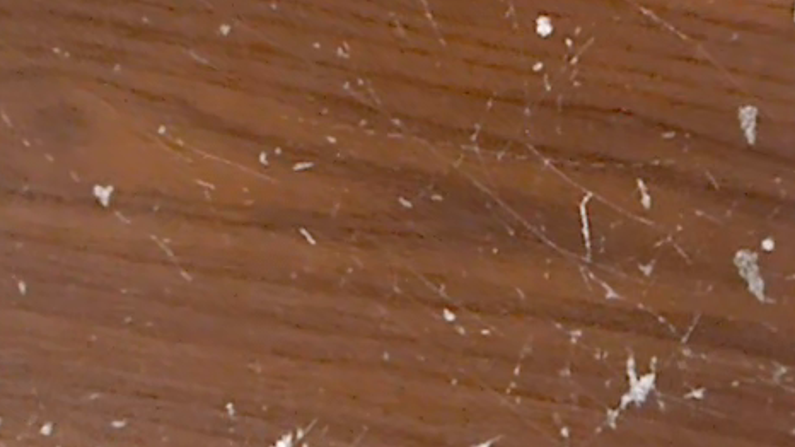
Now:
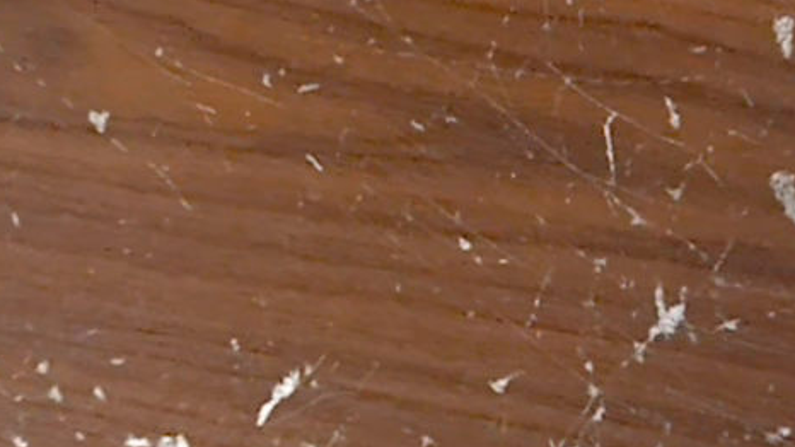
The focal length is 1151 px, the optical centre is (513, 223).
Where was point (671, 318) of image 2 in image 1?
[642, 386]
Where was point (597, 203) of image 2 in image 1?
[574, 278]
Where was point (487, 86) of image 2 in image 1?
[470, 166]
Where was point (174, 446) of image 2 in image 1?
out of view
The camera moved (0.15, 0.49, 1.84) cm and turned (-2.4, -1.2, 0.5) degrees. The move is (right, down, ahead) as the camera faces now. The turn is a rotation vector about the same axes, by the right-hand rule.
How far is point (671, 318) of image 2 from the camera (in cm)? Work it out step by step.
Match in image 1: (642, 386)
Lens distortion: small, but non-square pixels can throw off triangulation
Depth by eye ≈ 25.9 cm
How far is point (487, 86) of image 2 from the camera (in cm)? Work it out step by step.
Match in image 1: (470, 166)
Lens distortion: small, but non-square pixels can throw off triangulation
Depth by eye ≈ 28.1 cm
